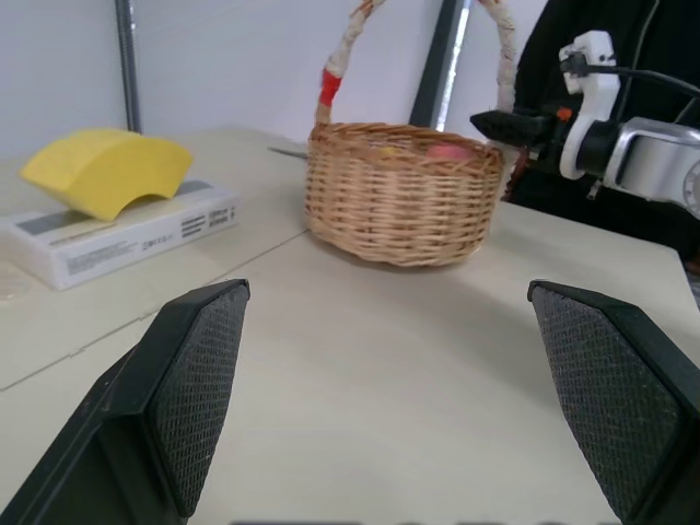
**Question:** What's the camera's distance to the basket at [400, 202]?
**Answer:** I'd estimate 37.0 centimeters.

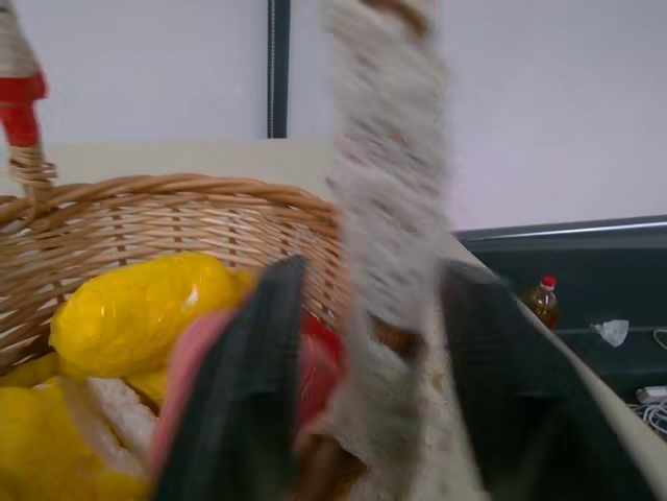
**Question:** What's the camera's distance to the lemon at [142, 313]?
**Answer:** I'd estimate 17.4 centimeters.

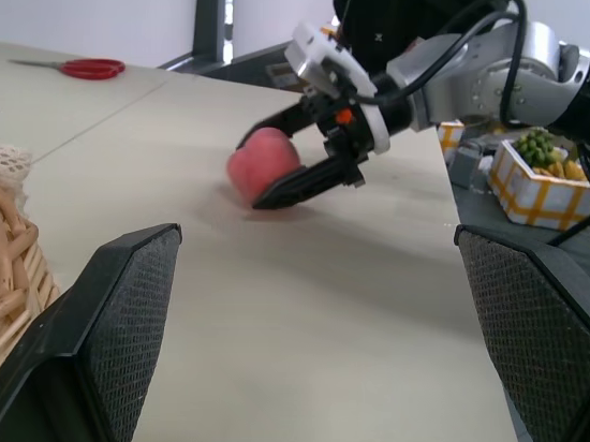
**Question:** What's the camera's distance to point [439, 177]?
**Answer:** I'd estimate 45.0 centimeters.

